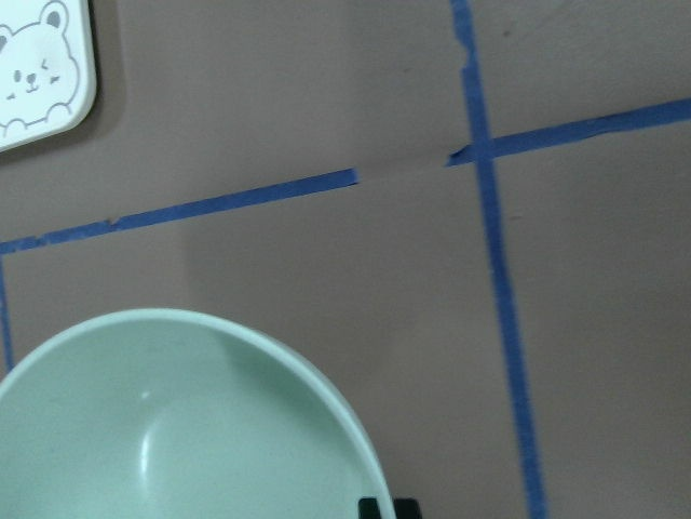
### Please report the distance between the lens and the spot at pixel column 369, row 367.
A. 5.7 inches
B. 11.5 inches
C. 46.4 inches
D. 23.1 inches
B.

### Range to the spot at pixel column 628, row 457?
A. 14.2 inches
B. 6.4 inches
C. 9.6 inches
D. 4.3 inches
C.

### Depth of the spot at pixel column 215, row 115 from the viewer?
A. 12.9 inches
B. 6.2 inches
A.

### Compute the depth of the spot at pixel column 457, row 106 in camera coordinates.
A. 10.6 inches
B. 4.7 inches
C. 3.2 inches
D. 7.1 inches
A.

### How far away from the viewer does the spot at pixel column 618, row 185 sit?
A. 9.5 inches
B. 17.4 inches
A.

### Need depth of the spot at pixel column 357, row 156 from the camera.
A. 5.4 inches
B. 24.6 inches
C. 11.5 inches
C.

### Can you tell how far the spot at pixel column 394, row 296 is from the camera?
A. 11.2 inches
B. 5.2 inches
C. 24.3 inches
A.

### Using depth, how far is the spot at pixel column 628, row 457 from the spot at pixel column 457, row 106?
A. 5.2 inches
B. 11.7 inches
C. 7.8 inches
C.

